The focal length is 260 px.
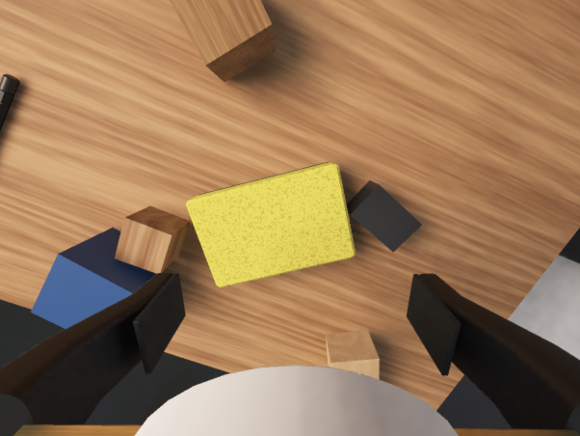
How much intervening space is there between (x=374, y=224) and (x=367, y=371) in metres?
0.128

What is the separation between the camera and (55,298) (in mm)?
177

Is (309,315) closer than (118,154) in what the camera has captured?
No

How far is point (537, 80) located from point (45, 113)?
36.5 cm

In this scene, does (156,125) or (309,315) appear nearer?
(156,125)

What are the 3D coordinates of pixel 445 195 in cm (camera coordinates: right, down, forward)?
(12.9, -1.9, 21.0)

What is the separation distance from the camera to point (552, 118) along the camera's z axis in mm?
192

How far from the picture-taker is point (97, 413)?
1.233m

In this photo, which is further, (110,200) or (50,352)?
(110,200)

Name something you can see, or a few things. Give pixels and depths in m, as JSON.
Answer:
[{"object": "sponge", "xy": [274, 225], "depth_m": 0.190}, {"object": "block", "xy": [382, 215], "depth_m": 0.191}]

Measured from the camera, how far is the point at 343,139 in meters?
0.197

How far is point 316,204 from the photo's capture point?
7.29 inches

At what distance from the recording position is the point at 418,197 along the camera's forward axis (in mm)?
210

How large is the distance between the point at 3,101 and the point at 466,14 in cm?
33.1

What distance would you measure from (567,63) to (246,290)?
30.5 cm

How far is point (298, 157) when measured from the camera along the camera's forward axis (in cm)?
20.1

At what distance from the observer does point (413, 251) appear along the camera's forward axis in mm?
224

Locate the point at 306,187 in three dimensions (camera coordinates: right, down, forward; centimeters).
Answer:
(1.3, -2.2, 18.2)
